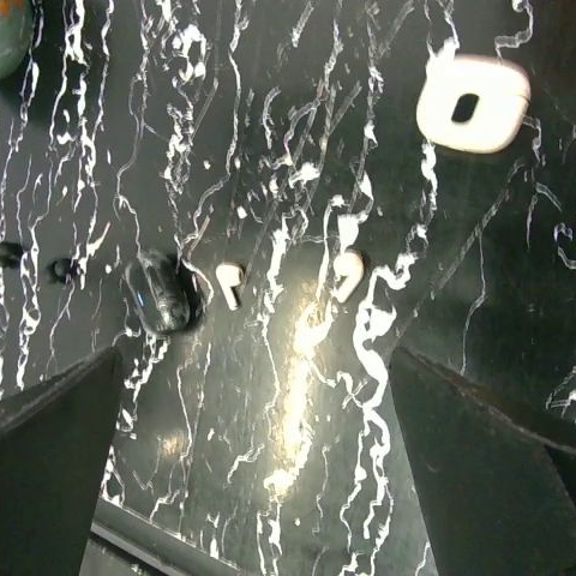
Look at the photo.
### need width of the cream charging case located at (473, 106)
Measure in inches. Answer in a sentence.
Width-wise, the cream charging case located at (473, 106) comes in at 2.2in.

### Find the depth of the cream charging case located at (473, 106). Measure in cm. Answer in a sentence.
The camera sees the cream charging case located at (473, 106) at a depth of 24.8cm.

